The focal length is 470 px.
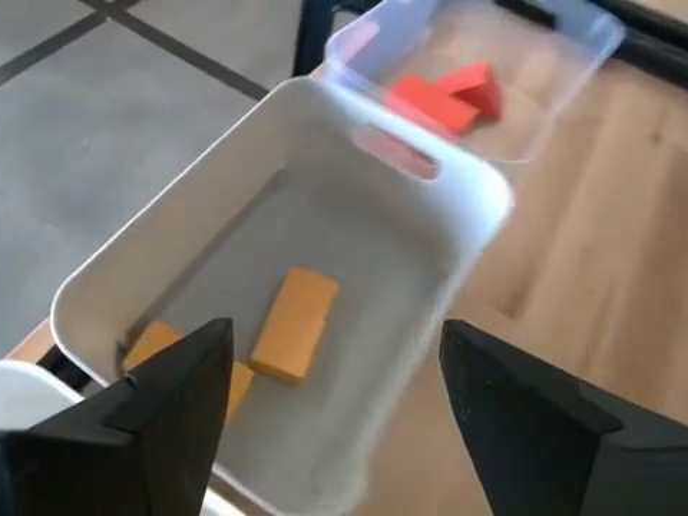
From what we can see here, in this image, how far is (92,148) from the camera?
4.494 ft

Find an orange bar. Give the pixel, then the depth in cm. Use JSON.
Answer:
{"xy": [295, 323], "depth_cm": 25.5}

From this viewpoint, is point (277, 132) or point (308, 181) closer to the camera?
point (277, 132)

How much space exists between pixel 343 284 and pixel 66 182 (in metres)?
1.301

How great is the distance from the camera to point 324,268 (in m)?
0.295

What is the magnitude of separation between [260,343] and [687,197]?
0.362 metres

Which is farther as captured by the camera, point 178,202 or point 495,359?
point 178,202

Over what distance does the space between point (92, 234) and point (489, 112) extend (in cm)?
114.5

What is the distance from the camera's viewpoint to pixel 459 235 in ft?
0.924

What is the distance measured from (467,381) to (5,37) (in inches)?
83.53

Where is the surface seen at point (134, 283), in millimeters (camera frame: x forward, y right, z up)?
(219, -103, -12)

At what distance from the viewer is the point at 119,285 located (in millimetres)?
208

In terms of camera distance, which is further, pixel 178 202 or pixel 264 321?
pixel 264 321

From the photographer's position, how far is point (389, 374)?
0.268 m

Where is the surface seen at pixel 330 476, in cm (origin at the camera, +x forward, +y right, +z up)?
(23.3, -0.7, -11.1)

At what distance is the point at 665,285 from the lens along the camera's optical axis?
0.340 m

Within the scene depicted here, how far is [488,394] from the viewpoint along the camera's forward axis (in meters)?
0.087

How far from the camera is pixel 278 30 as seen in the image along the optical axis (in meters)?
1.865
